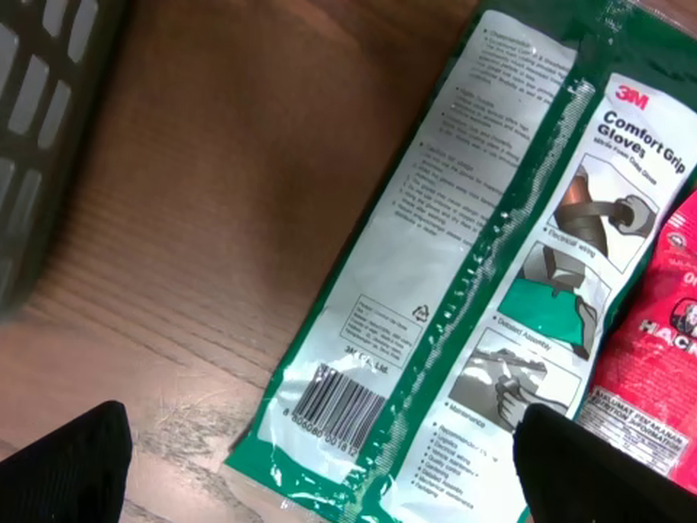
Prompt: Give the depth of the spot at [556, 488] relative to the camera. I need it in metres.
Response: 0.083 m or so.

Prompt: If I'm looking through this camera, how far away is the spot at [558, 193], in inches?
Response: It's 9.1 in away.

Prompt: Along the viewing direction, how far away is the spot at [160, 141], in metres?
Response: That's 0.233 m.

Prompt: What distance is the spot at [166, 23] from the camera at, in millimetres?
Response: Approximately 236 mm.

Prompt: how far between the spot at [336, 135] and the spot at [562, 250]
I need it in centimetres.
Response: Somewhere around 12.4 cm.

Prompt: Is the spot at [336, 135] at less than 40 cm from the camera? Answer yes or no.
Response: yes

